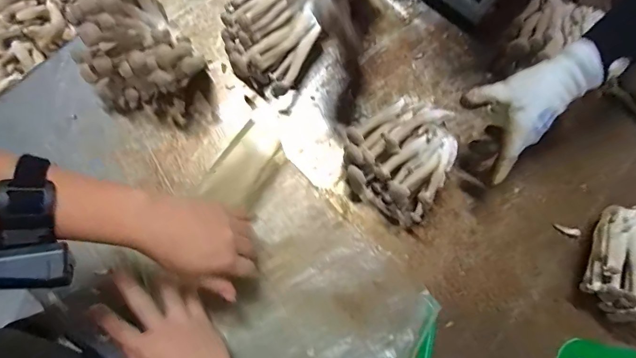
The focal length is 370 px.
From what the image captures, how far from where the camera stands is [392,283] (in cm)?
50.7

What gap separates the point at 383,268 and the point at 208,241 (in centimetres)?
25.6

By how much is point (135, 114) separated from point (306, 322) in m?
0.396

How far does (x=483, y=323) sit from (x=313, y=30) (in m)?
0.477

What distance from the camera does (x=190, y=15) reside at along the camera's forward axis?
1.989 ft

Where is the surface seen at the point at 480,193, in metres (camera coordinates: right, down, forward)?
(0.244, 0.023, 0.552)

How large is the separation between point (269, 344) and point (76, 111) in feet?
1.443

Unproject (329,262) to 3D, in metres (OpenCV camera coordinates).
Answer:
(0.016, 0.116, 0.517)

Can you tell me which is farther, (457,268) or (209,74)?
(209,74)

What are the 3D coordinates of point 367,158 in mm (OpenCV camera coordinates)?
(64, -26, 477)

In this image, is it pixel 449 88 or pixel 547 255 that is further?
pixel 449 88

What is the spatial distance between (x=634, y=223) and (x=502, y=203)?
15.5cm

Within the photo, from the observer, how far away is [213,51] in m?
0.613

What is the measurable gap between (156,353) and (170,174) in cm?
24.9

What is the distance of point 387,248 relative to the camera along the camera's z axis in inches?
20.59

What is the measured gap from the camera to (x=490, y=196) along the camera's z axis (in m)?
0.549

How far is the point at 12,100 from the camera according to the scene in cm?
56.3

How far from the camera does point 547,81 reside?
414mm

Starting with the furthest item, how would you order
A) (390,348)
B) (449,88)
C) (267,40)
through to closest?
(449,88)
(267,40)
(390,348)

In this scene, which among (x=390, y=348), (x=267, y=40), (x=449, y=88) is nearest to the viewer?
(x=390, y=348)

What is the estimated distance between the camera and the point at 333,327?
49.8 centimetres

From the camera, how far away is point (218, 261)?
0.377 metres
